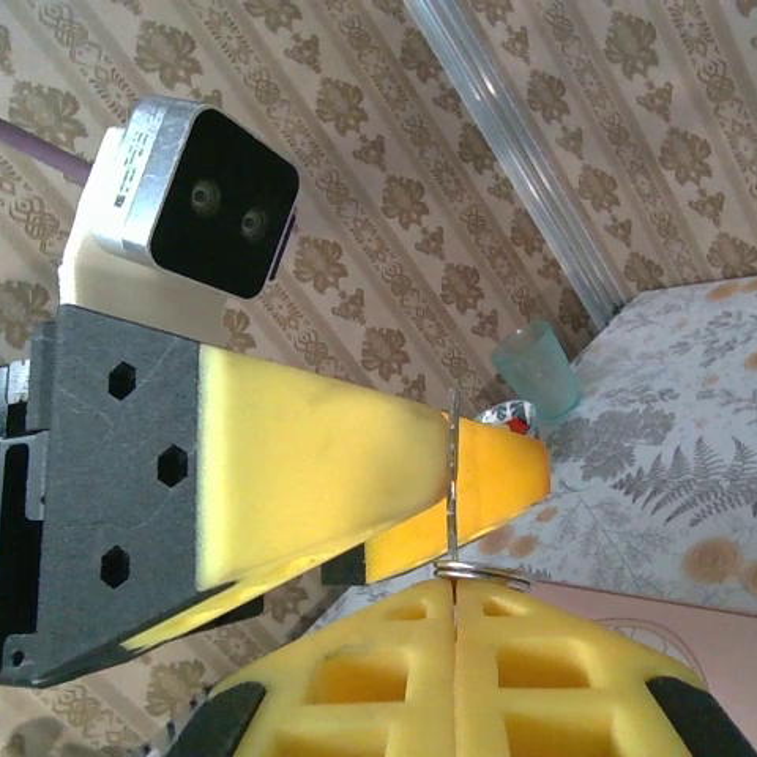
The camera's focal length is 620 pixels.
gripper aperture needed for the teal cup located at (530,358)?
Around 6.6 centimeters across.
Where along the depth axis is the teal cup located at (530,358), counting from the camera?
Close to 66.9 centimeters.
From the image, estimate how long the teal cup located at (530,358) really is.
I'd guess 11.4 centimeters.
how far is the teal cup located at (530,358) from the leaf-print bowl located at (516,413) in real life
Best guess: 6.2 centimeters.
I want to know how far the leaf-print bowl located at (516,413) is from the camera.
Maybe 66.8 centimeters.
